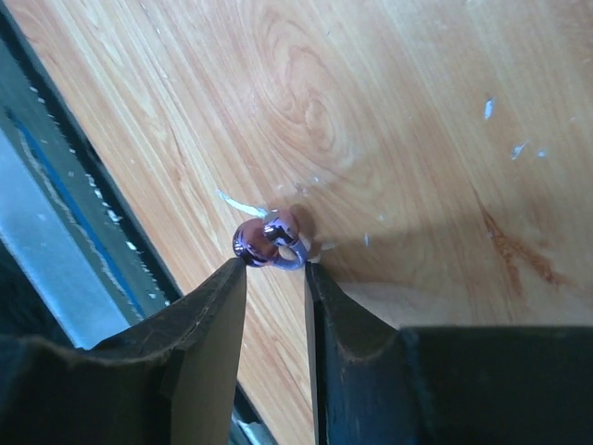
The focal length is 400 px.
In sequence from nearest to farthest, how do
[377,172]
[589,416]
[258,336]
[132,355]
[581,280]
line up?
[589,416] < [132,355] < [581,280] < [377,172] < [258,336]

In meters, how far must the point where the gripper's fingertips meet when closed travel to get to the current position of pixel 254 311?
0.059

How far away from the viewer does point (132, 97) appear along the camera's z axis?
7.08 inches

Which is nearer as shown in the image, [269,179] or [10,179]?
[269,179]

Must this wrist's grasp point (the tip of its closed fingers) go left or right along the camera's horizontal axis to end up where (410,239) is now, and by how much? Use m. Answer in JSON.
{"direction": "right", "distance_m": 0.041}

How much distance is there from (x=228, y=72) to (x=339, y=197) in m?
0.056

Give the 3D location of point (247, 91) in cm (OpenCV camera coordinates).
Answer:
(-1.6, -4.3, 12.9)

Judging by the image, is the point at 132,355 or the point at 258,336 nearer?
the point at 132,355

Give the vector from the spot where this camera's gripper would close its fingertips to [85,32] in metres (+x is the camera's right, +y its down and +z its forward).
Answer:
(-0.089, -0.104, 0.030)

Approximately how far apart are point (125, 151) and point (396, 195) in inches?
6.17

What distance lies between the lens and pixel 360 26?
0.311 ft

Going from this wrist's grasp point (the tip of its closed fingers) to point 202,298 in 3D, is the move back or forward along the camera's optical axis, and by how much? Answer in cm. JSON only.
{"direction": "back", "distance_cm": 4.7}

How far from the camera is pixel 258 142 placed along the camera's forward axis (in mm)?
138

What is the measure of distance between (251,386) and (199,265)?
9.0 cm

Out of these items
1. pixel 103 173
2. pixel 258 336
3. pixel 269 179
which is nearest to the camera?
pixel 269 179

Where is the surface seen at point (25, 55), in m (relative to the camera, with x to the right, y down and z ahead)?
(-0.172, -0.106, 0.246)

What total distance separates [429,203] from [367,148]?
0.022 meters

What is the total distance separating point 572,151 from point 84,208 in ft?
1.011

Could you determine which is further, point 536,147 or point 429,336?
point 536,147

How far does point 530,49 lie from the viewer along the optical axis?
7.6 centimetres

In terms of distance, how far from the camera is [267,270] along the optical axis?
17.4 cm

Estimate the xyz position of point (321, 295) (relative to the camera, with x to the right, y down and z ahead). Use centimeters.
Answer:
(0.7, 1.9, 10.4)

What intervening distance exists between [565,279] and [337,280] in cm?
7.2

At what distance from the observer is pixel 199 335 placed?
0.079 meters

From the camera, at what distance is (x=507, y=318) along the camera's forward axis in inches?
4.22

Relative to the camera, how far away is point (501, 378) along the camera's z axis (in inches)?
1.23

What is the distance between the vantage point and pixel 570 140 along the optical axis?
7.8 cm
